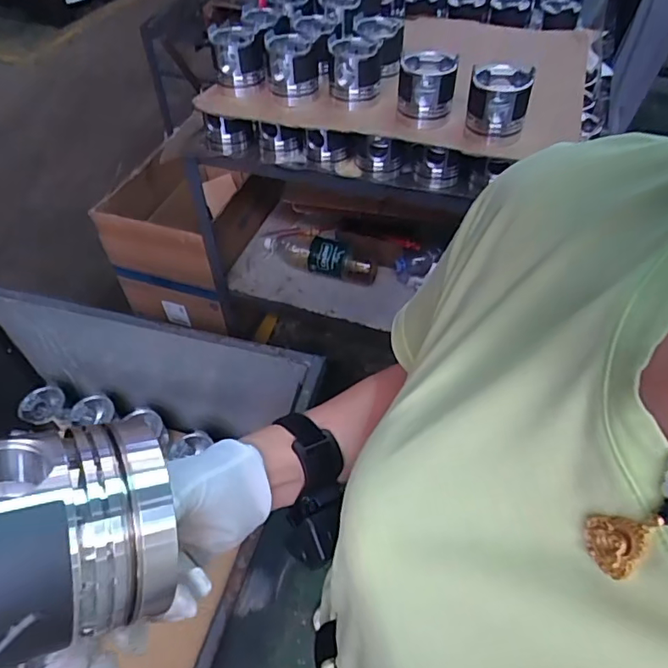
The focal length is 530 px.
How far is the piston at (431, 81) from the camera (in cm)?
94.8
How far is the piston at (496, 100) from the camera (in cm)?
89.8
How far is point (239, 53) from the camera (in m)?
0.983
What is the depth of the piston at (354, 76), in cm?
99.4
